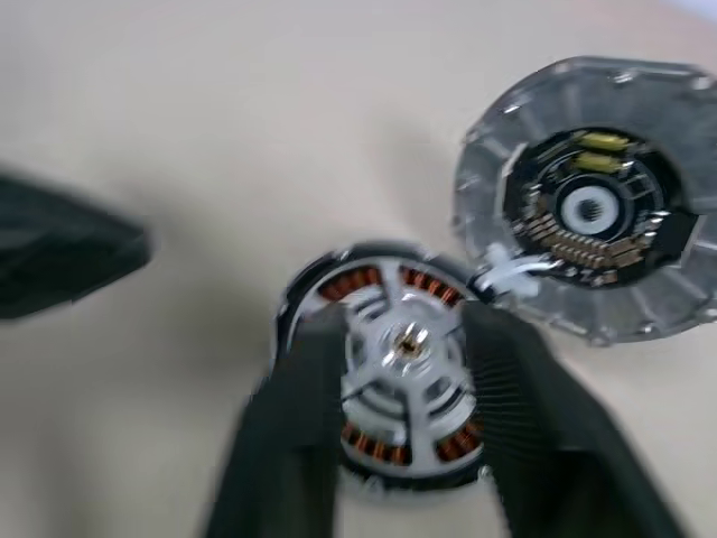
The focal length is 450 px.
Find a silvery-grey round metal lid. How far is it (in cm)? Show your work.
Position in the image: (586, 174)
Edges: (585, 57), (585, 337)
Span in the image = 337 - 57 = 280 px
Actual span: about 9.1 cm
Depth = focal length * actual span / span in the image = 450 * 9.1 / 280 = 14.6 cm
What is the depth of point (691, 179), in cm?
12.0
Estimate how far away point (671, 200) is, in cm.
12.6
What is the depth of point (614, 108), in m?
0.123
